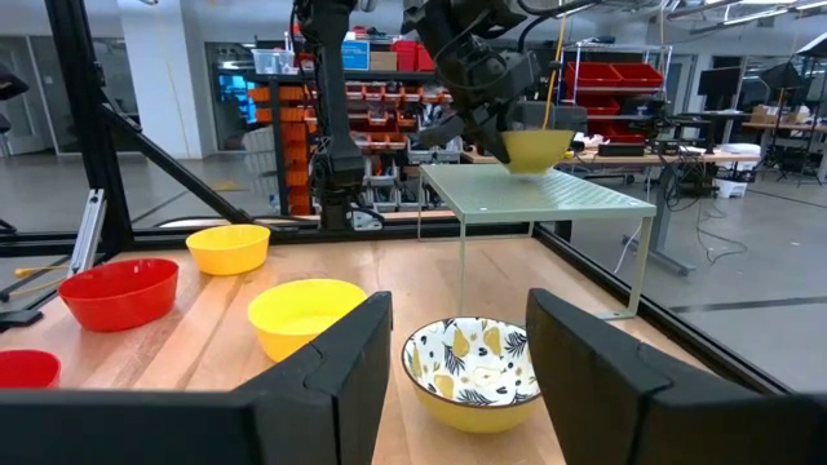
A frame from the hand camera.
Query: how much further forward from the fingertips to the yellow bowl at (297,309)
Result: 32.3 cm
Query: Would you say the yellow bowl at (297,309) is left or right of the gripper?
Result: left
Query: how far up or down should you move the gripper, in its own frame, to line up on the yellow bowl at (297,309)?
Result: down 19.3 cm
